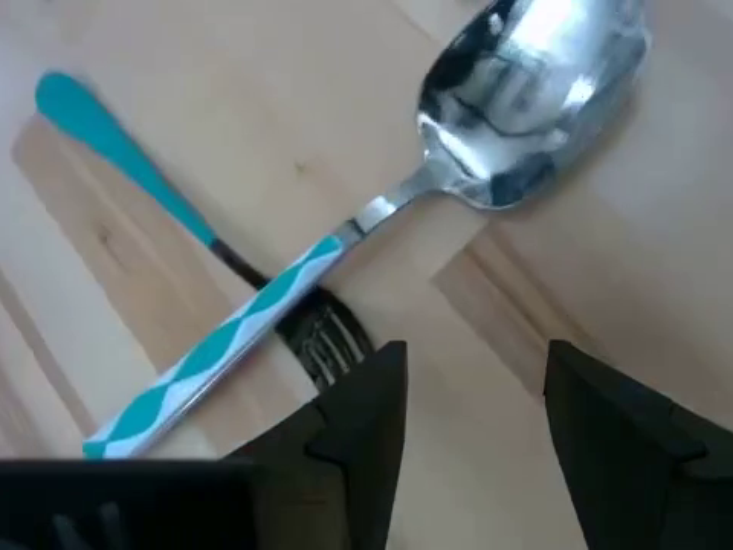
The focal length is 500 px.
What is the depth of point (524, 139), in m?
0.11
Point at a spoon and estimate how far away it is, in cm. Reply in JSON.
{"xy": [532, 77], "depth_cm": 10.8}
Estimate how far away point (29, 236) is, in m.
0.19
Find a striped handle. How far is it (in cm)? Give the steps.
Pixel: (154, 411)
Opposite edges: (205, 337), (231, 367)
Apparent size = sqrt((231 - 205)**2 + (367 - 337)**2) = 40 px
Real size ~ 1.1 cm
Depth = focal length * real size / apparent size = 500 * 1.1 / 40 = 13.8 cm
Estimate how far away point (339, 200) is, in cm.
13.5
